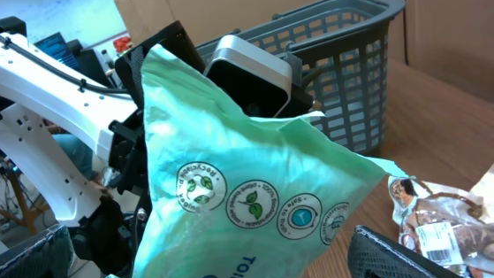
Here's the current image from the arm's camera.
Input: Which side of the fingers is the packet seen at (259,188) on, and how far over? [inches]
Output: Looks like 0.5 inches right.
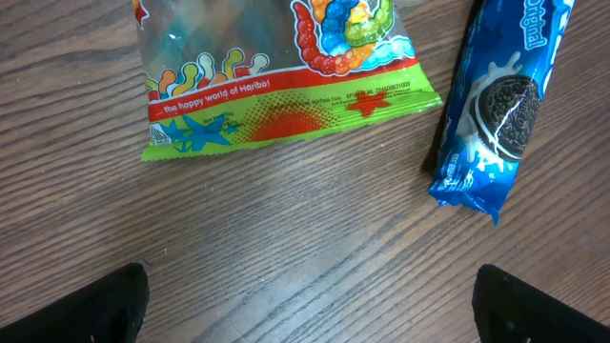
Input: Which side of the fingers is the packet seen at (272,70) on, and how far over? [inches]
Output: Looks like 0.6 inches left.
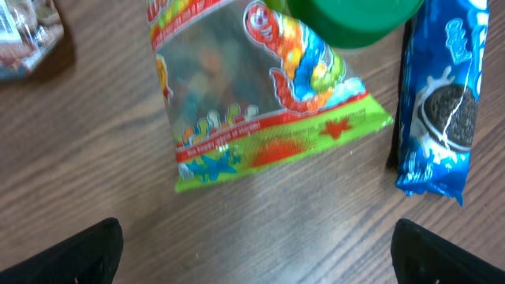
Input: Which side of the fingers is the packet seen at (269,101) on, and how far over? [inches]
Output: Looks like 0.4 inches right.
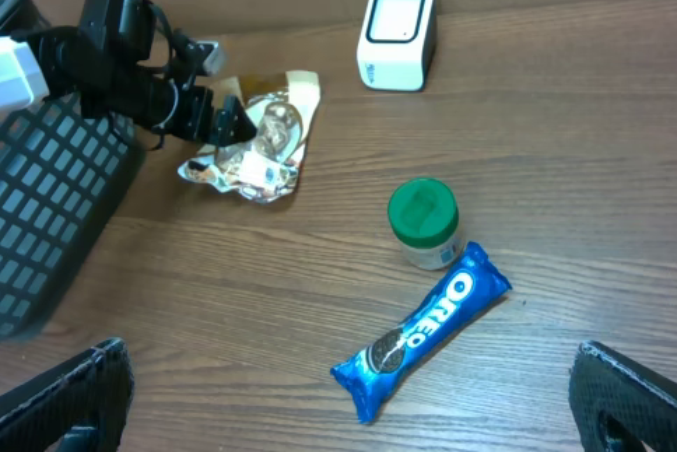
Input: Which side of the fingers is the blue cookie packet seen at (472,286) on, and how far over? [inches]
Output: Looks like 4.5 inches right.
